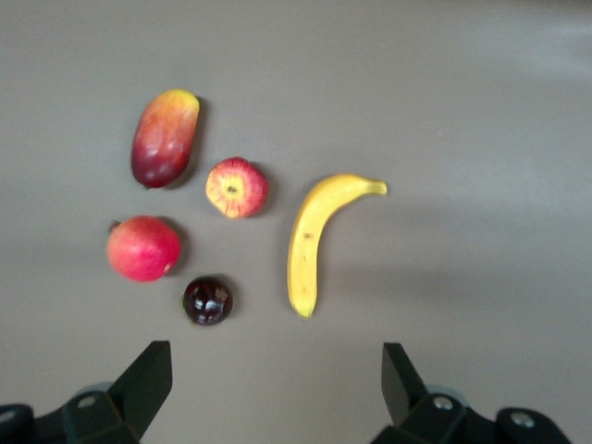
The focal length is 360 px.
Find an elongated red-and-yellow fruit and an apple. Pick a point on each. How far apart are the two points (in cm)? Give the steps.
Elongated red-and-yellow fruit: at (165, 133), depth: about 40.1 cm
Apple: at (237, 189), depth: about 39.4 cm
Offset across the image: about 10.4 cm
Depth offset = 40.1 - 39.4 = 0.7 cm
Total distance = sqrt(offset across the image^2 + depth offset^2) = sqrt(10.4^2 + 0.7^2) = 10.4 cm
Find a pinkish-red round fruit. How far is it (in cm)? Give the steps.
Location: (142, 245)
Opposite edges: (109, 237), (176, 259)
Size in pixels = sqrt((176 - 109)^2 + (259 - 237)^2) = 71 px
Actual size: about 7.9 cm
Distance from the camera = focal length * actual size / size in pixels = 360 * 7.9 / 71 = 40.1 cm
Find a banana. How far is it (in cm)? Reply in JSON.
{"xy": [338, 190], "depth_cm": 41.7}
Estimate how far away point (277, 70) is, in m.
0.44
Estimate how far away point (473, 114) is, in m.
0.44
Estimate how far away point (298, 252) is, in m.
0.42
